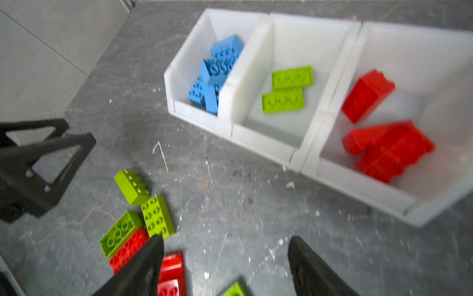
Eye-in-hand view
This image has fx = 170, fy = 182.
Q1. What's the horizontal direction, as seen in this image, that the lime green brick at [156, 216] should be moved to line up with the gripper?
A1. right

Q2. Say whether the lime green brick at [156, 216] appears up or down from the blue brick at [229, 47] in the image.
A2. down

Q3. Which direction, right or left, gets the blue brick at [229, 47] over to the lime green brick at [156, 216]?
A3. left

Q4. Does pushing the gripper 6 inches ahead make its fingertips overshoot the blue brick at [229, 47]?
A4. No.

